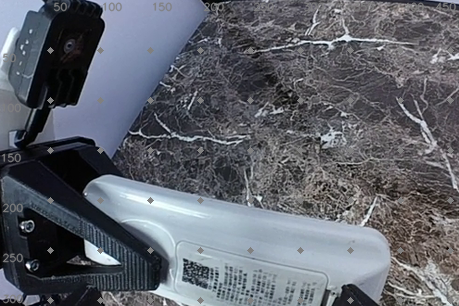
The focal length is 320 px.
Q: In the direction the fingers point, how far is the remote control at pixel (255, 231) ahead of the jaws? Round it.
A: 2 centimetres
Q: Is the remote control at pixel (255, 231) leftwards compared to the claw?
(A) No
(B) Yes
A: A
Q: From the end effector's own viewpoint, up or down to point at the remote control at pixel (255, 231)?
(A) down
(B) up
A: B
